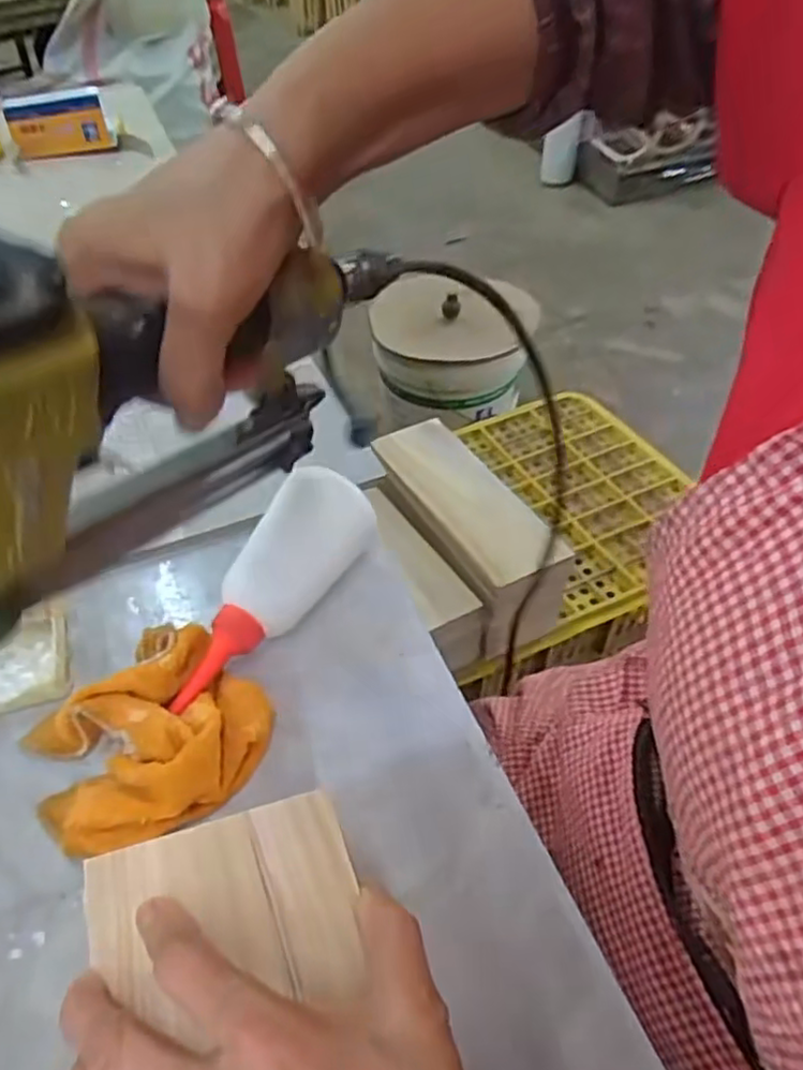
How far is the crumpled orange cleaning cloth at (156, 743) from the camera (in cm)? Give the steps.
Endpoints: (60, 850), (256, 684)
True size ~ 13.4 cm
Size in pixels = sqrt((256 - 60)**2 + (850 - 684)**2) = 257 px
Focal length ~ 720 px
Depth = focal length * true size / size in pixels = 720 * 13.4 / 257 = 37.5 cm
